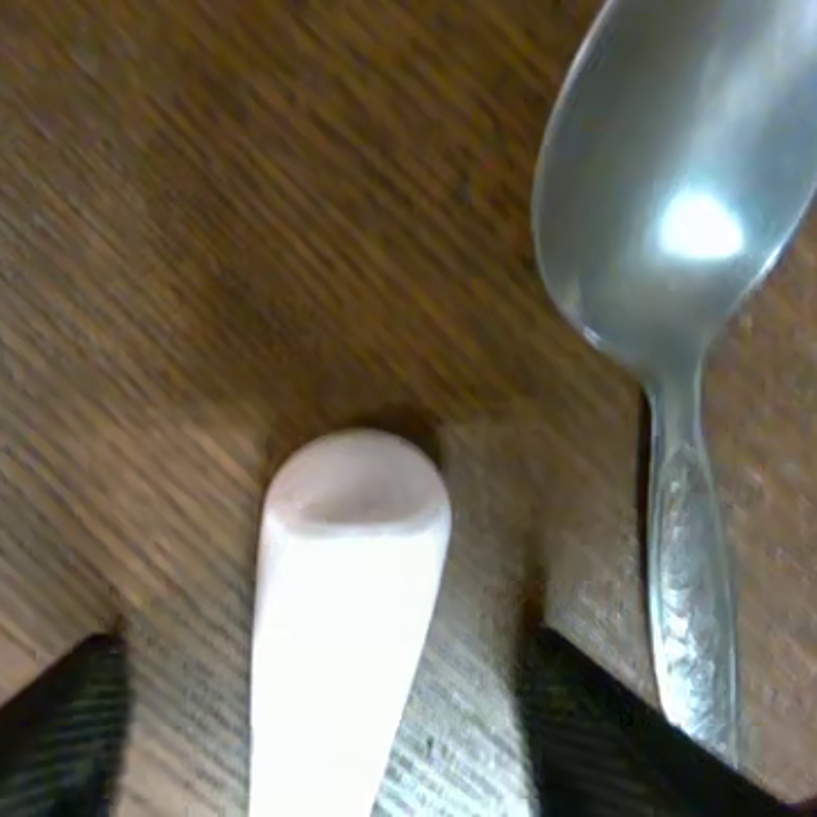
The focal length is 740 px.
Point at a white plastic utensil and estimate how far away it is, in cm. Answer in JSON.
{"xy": [355, 514], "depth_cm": 8.1}
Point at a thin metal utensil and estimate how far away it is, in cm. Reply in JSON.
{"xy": [686, 139], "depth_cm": 6.8}
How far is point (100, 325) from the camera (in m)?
0.086
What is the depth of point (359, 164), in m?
0.081
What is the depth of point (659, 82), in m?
0.067
